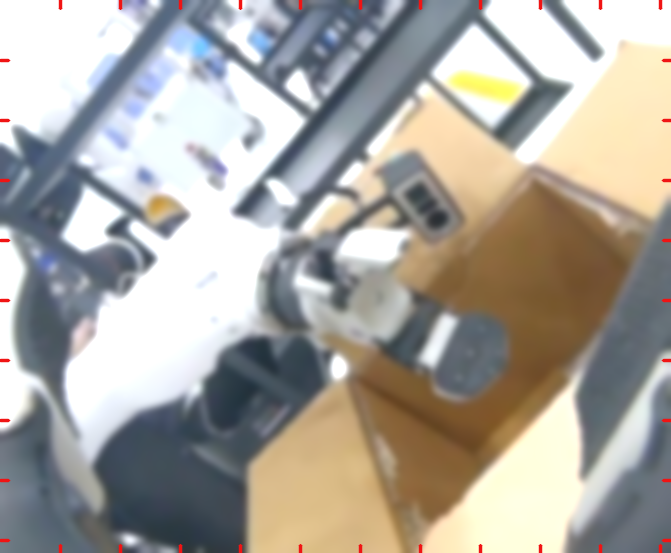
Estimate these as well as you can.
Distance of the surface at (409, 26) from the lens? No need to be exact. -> 107cm
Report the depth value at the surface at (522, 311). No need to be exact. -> 53cm
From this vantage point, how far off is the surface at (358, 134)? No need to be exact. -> 93cm
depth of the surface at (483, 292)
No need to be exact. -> 52cm
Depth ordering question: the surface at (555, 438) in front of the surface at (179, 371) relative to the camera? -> yes
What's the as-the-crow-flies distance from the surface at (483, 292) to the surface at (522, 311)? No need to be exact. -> 4cm
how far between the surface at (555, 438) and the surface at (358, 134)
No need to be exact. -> 68cm
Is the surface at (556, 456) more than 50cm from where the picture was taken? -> no
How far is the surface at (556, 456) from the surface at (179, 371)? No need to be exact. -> 30cm
